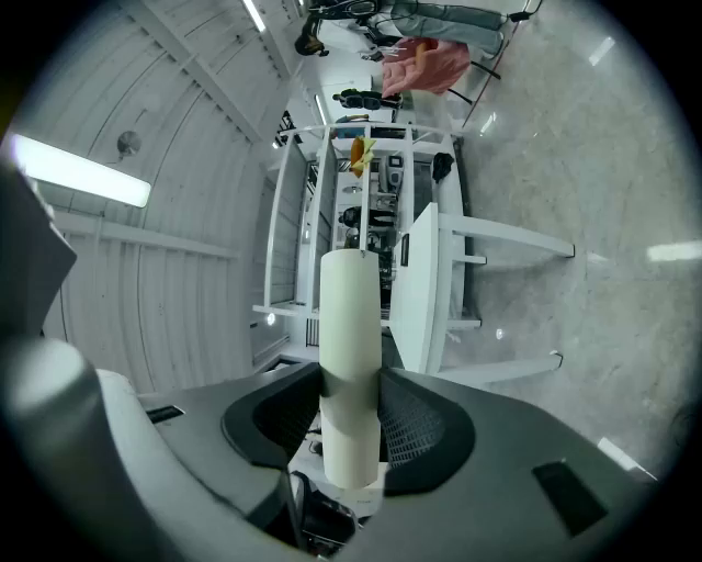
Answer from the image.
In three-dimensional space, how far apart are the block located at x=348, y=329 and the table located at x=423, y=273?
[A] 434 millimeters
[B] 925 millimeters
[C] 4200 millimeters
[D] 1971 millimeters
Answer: A
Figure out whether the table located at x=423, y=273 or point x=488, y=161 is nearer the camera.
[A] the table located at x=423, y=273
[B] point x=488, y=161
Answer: A
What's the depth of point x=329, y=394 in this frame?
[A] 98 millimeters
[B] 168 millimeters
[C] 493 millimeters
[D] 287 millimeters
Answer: A
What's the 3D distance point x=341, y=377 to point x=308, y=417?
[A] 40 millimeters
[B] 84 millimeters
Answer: A
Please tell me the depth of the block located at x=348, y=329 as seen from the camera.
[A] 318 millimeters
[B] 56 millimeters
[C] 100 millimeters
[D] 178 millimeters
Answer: C
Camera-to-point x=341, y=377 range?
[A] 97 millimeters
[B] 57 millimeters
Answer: A
